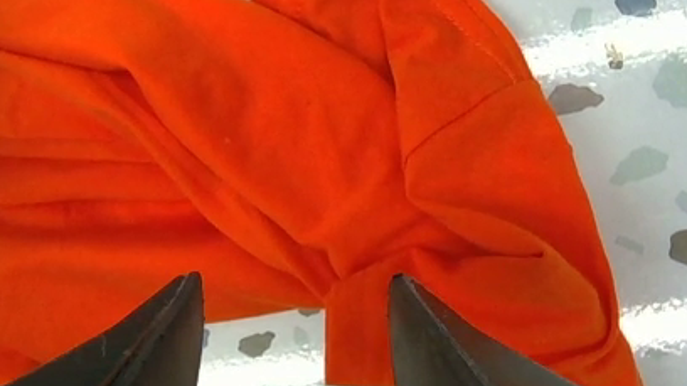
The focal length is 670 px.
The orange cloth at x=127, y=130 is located 0.151m from the end effector's fingertips.
